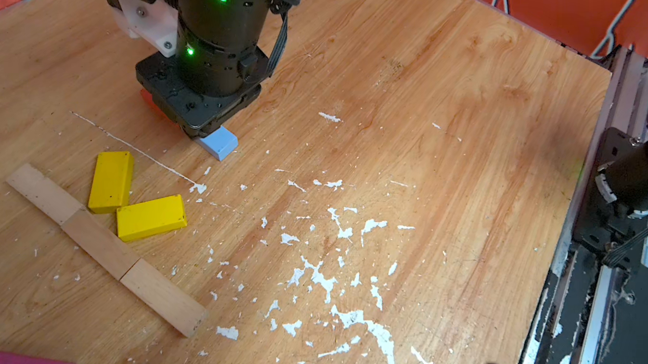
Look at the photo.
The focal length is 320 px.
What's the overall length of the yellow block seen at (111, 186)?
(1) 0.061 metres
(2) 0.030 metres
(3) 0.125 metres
(1)
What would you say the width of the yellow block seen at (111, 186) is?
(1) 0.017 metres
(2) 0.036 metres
(2)
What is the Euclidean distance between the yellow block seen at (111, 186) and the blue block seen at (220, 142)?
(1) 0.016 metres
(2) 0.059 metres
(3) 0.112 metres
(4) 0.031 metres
(3)
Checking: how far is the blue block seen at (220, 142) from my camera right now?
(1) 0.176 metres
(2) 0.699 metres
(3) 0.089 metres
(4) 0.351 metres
(4)
